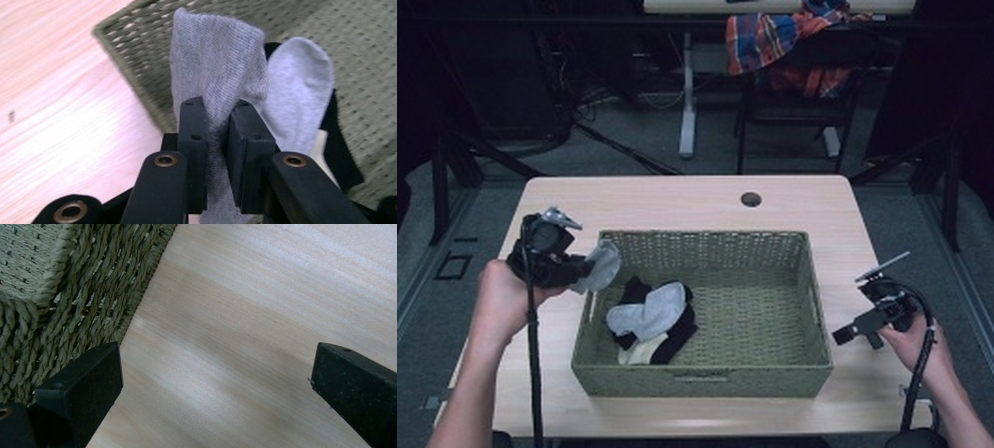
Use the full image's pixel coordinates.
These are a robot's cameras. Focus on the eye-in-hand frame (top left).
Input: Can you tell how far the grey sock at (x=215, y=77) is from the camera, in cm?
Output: 10.9 centimeters
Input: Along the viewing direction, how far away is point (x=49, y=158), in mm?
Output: 298 millimeters
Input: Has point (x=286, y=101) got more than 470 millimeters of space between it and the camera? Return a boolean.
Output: false
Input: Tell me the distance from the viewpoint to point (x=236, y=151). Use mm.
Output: 91 millimeters
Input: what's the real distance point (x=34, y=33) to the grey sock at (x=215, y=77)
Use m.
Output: 0.335 meters
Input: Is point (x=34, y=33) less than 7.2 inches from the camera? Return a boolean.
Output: false
